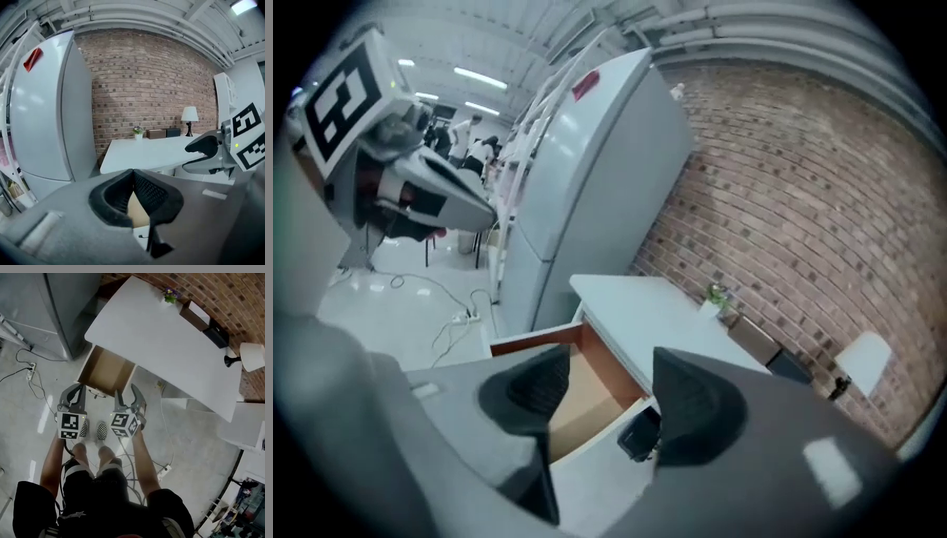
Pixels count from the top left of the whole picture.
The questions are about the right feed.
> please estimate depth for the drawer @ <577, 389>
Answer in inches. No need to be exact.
About 16 inches
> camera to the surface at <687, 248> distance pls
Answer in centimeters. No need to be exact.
About 79 centimeters
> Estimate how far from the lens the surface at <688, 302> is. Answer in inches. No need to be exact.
About 27 inches
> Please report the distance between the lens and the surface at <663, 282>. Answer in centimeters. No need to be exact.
About 79 centimeters
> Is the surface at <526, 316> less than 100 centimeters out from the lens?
Yep
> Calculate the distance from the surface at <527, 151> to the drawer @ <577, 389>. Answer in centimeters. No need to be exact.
About 110 centimeters
